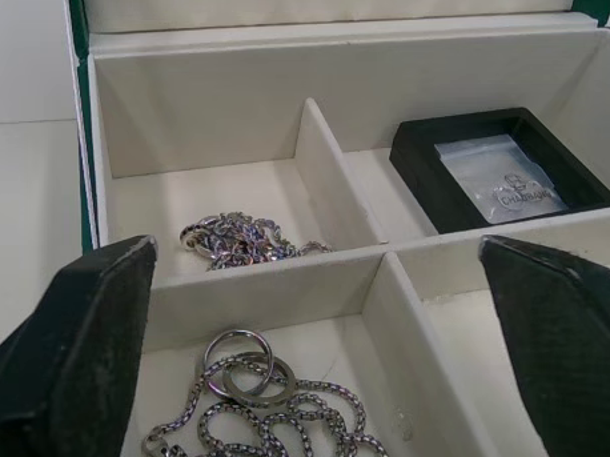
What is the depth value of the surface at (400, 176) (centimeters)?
22.6 cm
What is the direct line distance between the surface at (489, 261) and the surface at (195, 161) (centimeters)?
13.4 cm
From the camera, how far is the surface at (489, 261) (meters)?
0.101 m
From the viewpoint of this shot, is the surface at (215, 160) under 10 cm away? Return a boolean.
false
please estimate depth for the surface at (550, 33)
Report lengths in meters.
0.221 m
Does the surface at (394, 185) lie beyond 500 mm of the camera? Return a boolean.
false
